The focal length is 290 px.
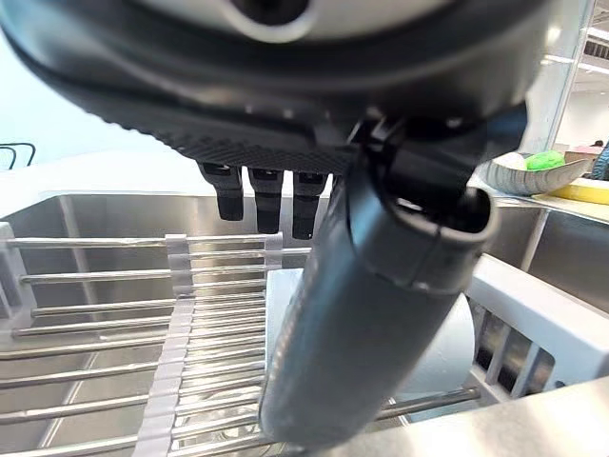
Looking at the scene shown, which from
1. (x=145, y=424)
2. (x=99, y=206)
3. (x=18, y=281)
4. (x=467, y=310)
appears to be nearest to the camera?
(x=145, y=424)

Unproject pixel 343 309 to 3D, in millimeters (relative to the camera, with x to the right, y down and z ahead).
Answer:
(5, 14, 60)

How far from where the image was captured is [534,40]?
1.90 inches

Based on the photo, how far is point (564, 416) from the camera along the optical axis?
9.5cm

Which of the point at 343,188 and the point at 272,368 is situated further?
the point at 272,368

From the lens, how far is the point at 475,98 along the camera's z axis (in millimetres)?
51

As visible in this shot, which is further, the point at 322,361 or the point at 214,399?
the point at 214,399

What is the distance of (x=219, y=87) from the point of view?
0.167 feet

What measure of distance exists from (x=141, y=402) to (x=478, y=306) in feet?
0.70

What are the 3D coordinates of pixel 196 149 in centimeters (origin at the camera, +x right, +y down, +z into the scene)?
(-2.8, -2.1, 6.6)

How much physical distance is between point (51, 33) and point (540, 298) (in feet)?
0.77

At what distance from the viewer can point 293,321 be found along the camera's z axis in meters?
0.07

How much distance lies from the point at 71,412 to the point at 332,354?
14.6cm

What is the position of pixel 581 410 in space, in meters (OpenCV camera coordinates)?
(0.091, 0.059, 0.099)

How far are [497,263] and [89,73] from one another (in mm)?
256

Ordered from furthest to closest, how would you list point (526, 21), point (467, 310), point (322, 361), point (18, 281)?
1. point (18, 281)
2. point (467, 310)
3. point (322, 361)
4. point (526, 21)

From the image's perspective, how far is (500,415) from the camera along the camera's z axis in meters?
0.09

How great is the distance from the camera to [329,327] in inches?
2.46

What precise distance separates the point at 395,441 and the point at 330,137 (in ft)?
0.29

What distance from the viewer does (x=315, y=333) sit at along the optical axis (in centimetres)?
6.5

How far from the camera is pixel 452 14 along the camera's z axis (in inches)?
1.78

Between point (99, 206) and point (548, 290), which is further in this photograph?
point (99, 206)

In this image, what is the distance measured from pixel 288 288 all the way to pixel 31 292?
8.88 inches
